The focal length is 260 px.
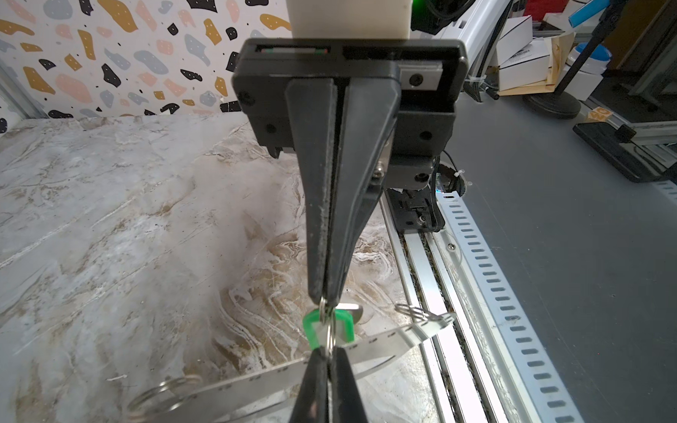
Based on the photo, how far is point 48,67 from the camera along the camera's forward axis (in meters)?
0.524

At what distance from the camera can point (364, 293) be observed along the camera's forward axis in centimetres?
31.0

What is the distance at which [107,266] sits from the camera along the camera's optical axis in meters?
0.320

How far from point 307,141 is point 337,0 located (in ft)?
0.171

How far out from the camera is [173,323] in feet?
0.916

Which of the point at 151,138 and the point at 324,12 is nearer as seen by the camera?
the point at 324,12

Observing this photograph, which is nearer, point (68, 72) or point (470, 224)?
point (470, 224)

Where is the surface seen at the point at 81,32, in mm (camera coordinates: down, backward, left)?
(-328, -496, 504)

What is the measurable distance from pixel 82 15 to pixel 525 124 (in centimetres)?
92.0

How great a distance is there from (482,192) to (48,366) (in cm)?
59.4

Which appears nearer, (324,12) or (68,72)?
(324,12)

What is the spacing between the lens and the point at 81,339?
26.5 cm

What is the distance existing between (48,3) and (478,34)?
0.726 m

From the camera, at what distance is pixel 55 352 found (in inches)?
10.07

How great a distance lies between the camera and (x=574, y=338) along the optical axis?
289mm

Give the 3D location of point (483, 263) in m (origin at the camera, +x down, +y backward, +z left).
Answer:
(0.066, -0.344, -0.193)

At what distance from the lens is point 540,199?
16.97 inches

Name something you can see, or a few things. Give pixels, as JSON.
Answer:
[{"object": "key ring", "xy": [323, 309]}]
